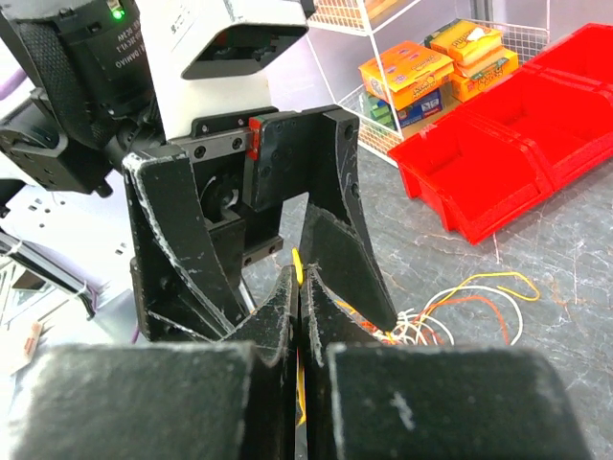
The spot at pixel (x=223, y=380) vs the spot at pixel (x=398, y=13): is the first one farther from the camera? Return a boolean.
False
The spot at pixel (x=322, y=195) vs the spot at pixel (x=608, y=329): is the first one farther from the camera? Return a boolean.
False
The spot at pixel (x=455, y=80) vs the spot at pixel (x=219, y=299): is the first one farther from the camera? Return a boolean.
True
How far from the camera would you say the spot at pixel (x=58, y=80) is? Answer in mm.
~169 mm.
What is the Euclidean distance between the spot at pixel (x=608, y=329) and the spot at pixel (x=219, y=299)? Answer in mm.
~402 mm.
